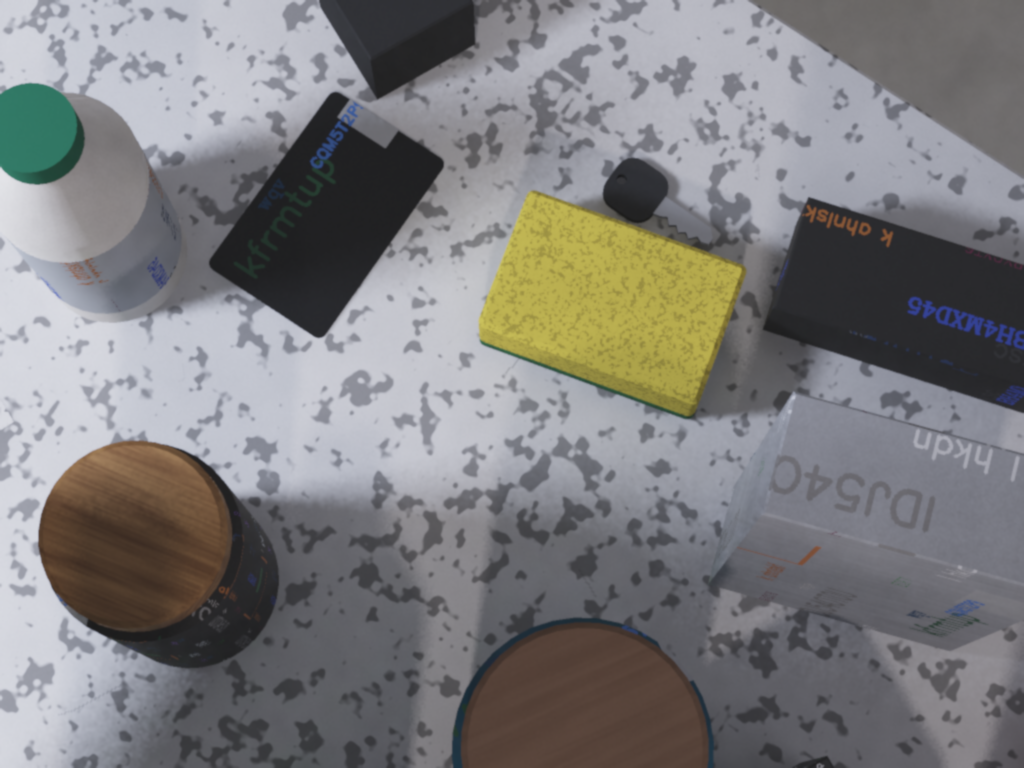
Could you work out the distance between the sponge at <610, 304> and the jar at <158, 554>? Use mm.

About 207 millimetres.

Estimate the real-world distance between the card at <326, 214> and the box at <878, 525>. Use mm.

About 291 millimetres.

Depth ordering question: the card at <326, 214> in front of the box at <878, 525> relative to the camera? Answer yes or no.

No.

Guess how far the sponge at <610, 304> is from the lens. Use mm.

About 787 millimetres.

